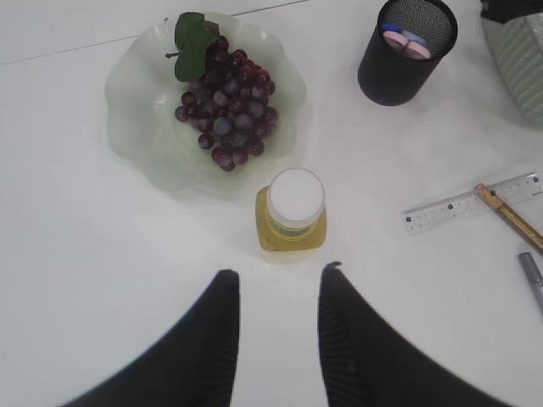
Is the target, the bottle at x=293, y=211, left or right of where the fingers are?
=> right
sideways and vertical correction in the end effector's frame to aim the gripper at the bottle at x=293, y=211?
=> 12 mm to the right, then 41 mm down
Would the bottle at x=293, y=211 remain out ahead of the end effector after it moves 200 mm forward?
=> no
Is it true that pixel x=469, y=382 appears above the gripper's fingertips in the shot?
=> no
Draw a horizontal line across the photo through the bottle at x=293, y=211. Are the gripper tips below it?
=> yes
